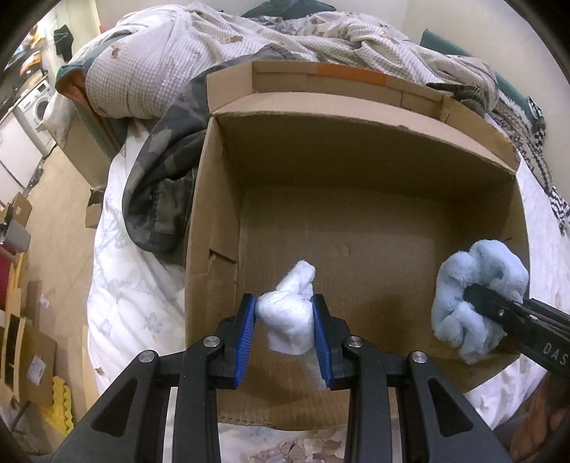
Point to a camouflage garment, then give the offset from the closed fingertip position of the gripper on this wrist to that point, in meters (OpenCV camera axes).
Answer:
[160,185], offset (-0.129, -0.095, 0.072)

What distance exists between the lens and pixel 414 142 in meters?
0.12

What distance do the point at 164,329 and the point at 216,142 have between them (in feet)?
0.59

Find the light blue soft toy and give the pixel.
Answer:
(478, 279)

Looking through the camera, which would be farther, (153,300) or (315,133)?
(153,300)

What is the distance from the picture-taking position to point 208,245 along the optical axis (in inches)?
4.90

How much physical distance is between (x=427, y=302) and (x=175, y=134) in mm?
330

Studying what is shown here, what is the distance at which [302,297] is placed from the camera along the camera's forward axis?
0.12 m

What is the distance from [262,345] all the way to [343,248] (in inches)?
4.68

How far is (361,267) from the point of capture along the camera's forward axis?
203 mm

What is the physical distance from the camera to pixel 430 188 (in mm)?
188

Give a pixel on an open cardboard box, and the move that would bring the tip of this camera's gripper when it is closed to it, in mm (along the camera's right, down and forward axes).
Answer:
(356, 142), offset (53, -105, 7)

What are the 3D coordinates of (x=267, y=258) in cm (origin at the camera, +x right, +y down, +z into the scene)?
(-1.4, 1.5, 20.4)

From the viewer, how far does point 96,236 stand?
24.6cm

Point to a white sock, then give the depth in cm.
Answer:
(290, 310), 10.5 cm

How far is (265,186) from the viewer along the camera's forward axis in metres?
0.22

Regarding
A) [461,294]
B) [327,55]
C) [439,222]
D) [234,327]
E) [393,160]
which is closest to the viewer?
[234,327]

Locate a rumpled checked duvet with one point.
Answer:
(214,53)

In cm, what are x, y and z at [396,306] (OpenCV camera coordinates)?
(11.4, 6.4, 19.3)

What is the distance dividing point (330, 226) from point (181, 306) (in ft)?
0.55

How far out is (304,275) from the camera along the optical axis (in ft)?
0.44

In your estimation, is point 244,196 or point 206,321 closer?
point 206,321
